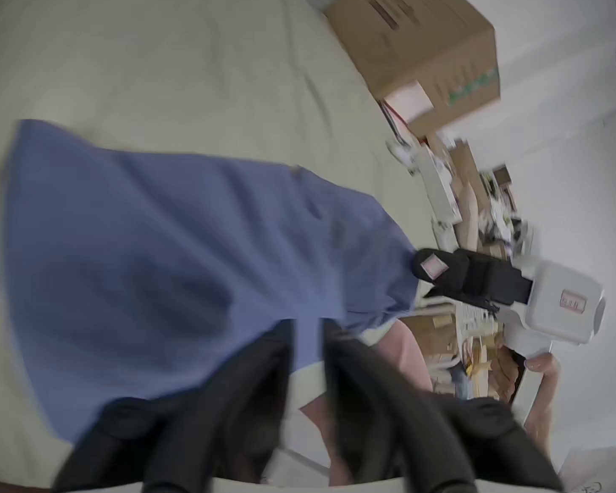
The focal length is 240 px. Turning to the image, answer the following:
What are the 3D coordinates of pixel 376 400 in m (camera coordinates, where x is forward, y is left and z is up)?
(0.059, -0.020, -0.045)

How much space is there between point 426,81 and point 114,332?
0.94m

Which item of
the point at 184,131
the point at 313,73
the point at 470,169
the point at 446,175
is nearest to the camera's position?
the point at 184,131

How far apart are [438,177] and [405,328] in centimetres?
59.5

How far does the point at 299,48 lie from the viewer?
38.2 cm

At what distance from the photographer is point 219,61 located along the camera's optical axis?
8.50 inches

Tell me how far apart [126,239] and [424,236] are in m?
0.60

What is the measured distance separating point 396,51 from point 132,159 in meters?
0.85

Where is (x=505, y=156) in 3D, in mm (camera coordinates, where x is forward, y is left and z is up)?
(1958, -2209, 937)

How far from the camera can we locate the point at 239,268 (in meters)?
0.17

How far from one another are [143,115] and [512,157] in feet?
10.39

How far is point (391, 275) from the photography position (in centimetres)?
26.0

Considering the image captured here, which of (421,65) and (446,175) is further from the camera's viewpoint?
(446,175)

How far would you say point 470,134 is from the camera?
1871mm

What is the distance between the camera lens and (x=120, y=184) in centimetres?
11.9

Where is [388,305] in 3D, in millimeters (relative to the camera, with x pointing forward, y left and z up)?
(264, -93, -69)

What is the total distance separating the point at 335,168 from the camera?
0.33m

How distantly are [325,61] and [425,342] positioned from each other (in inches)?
53.21

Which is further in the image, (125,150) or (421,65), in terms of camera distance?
(421,65)

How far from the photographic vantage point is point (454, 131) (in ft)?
6.17

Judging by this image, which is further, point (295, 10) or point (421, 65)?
point (421, 65)

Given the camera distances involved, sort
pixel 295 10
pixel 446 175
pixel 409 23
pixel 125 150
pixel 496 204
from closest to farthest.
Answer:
pixel 125 150 < pixel 295 10 < pixel 409 23 < pixel 446 175 < pixel 496 204

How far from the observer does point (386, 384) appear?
62mm
